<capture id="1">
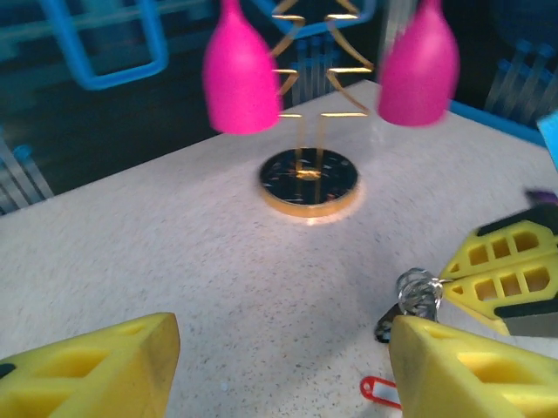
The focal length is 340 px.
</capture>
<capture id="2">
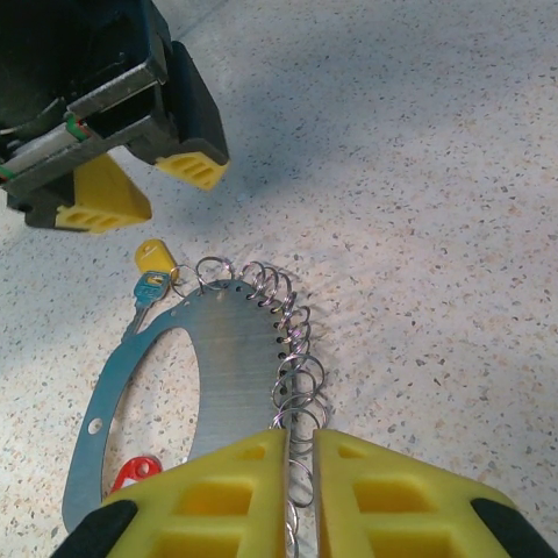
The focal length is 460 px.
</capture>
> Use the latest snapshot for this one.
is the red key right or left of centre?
left
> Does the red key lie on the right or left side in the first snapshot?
right
